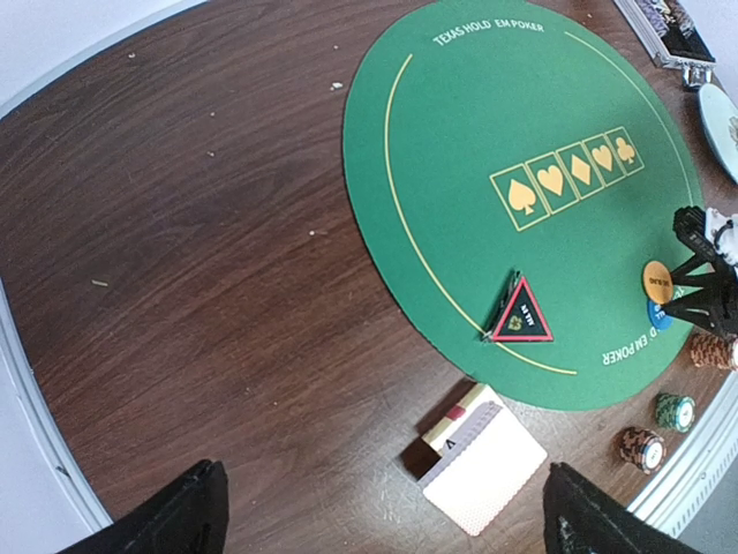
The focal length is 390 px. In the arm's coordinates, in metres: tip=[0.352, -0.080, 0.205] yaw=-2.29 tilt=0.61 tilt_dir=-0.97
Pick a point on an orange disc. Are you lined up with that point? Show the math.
Orange disc: pixel (657, 277)
Where the gripper would land if lowered straight down: (338, 399)
Error right in the picture ≈ 0.347 m
Error up in the picture ≈ 0.109 m
Picture right, in the arm's axes = (cos(yaw), sin(yaw)) = (cos(-2.29), sin(-2.29)) = (-0.659, -0.752)
Picture up, in the arm's axes = (-sin(yaw), cos(yaw)) = (0.752, -0.659)
Move = error right * picture right + error up * picture up = 0.347 * (-0.659, -0.752) + 0.109 * (0.752, -0.659) = (-0.147, -0.333) m
Goal = tip + move = (0.352, -0.080) + (-0.147, -0.333) = (0.205, -0.413) m
Length of the move = sqrt((-0.147)^2 + (-0.333)^2) = 0.364 m
Lined up (within 0.02 m)? 0.364 >= 0.02, so no
